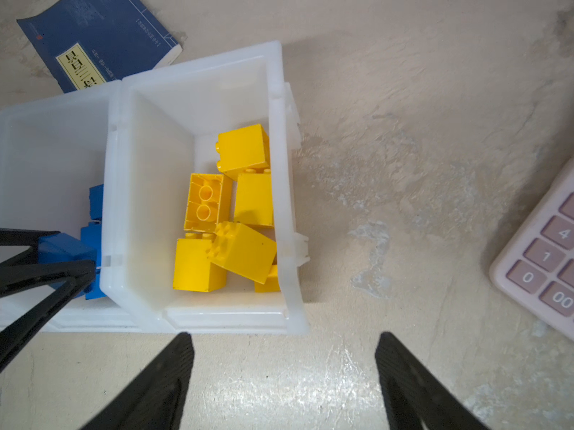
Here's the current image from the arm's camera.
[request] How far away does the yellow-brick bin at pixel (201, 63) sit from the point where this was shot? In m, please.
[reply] Somewhere near 0.16 meters.
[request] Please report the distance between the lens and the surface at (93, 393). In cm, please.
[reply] 24 centimeters from the camera.
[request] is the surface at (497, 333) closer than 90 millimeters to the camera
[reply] No.
